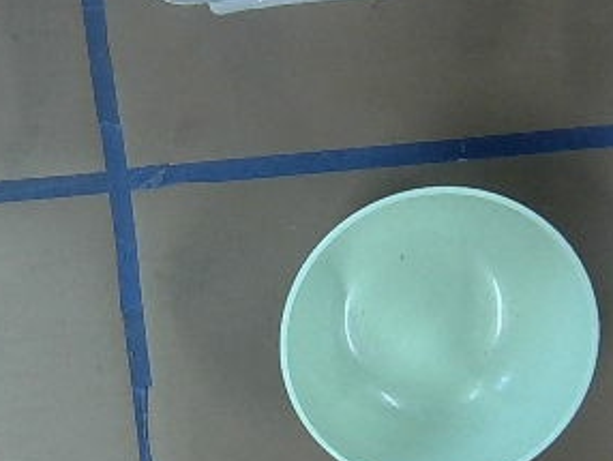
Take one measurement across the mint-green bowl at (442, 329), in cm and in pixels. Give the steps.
Physical size ~ 13.4 cm
Edge pixels: (281, 338), (596, 338)
Size in the image = 596 - 281 = 315 px
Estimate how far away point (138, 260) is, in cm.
47.6
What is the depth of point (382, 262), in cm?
46.6
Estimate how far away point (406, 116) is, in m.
0.455
